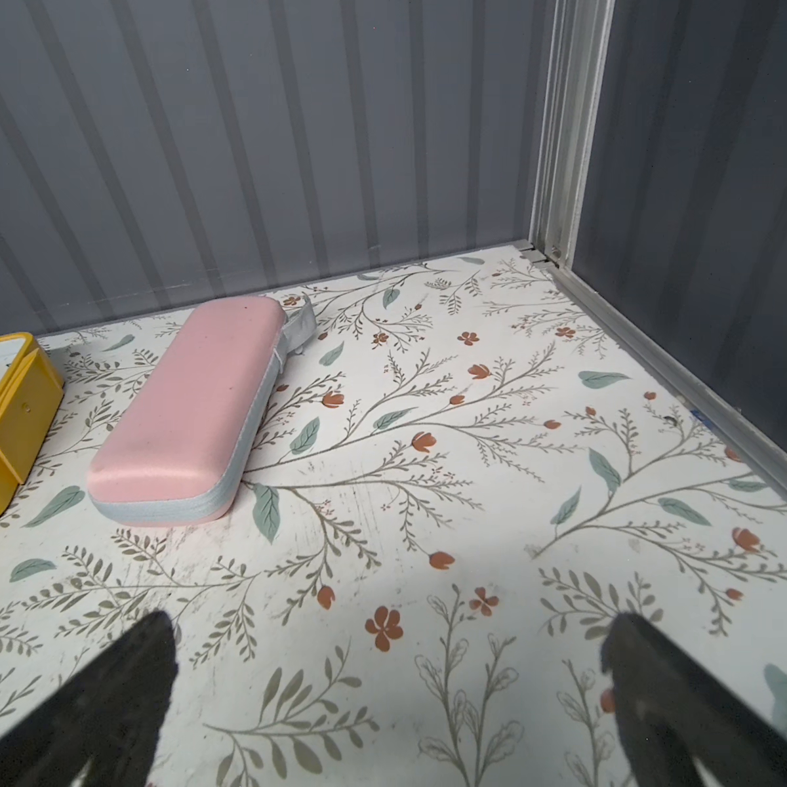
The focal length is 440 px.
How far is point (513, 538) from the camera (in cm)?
22.7
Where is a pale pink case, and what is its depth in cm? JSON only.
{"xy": [168, 465], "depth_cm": 22.3}
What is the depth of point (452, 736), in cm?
16.7
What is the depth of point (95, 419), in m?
0.317
